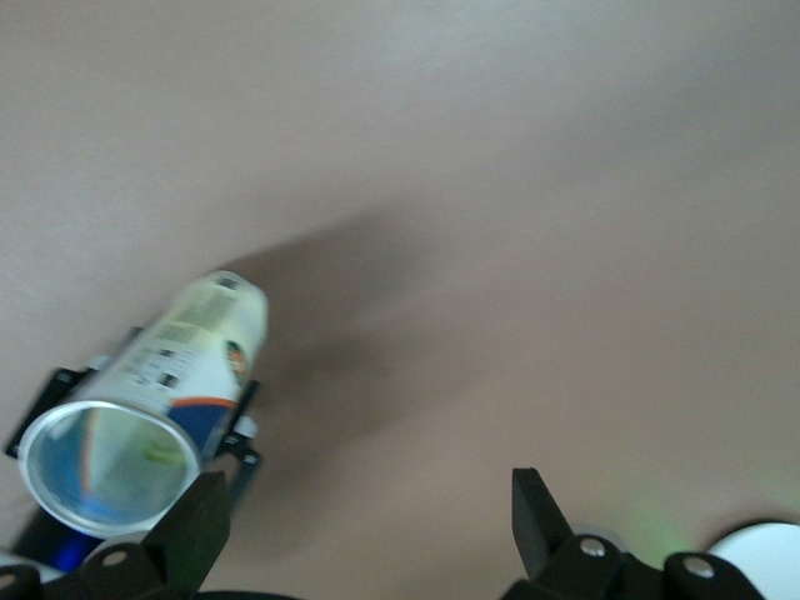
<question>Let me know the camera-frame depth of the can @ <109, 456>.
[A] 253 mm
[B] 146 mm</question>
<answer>A</answer>
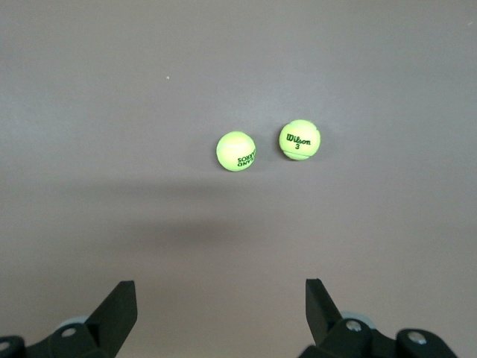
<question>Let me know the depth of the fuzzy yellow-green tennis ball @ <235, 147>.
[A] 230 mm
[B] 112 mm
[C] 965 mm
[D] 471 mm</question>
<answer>D</answer>
